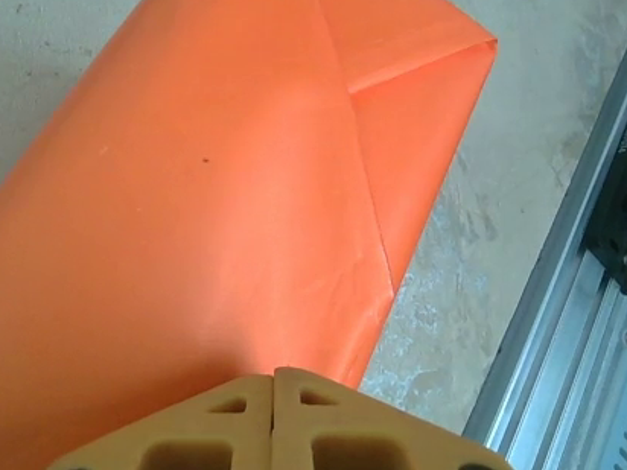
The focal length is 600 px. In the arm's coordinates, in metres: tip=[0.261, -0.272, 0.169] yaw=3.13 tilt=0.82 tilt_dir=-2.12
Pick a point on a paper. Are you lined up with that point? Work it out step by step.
Paper: at (244, 169)
Going straight down, the gripper lands at: (75, 347)
Error right in the image ~ -0.005 m, after correcting for the viewing angle (in raw pixels, the point is right of the landing spot)
Error up in the image ~ 0.036 m
Image right, in the arm's axes = (cos(yaw), sin(yaw)) = (cos(3.13), sin(3.13)) = (-1.000, 0.012)
Image up, in the arm's axes = (-sin(yaw), cos(yaw)) = (-0.012, -1.000)
Move = error right * image right + error up * image up = -0.005 * (-1.000, 0.012) + 0.036 * (-0.012, -1.000) = (0.005, -0.036) m
Goal = tip + move = (0.261, -0.272) + (0.005, -0.036) = (0.266, -0.308) m
Distance to move = sqrt(0.005**2 + (-0.036)**2) = 0.036 m
Lined up (within 0.02 m)? 0.036 >= 0.02, so no
